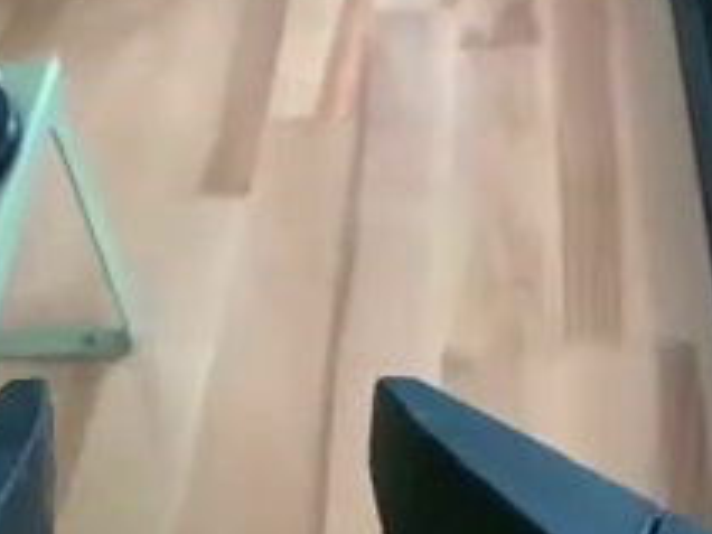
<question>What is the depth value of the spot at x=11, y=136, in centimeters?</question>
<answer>32.0 centimeters</answer>
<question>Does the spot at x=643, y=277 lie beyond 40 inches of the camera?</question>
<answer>nope</answer>
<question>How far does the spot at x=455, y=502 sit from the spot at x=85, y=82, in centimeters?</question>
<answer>51.9 centimeters</answer>
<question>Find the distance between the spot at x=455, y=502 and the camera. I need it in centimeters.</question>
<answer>9.0 centimeters</answer>
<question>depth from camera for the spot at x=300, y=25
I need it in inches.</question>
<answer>23.1 inches</answer>
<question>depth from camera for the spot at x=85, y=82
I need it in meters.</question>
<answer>0.572 meters</answer>
